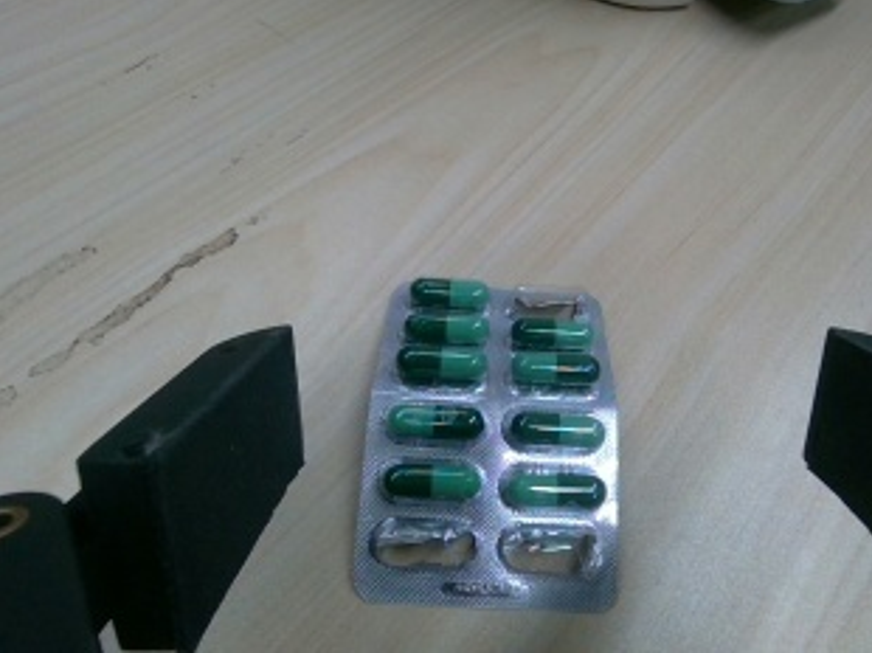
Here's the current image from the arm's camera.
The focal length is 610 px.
object width the pack (cm) ... 5.7
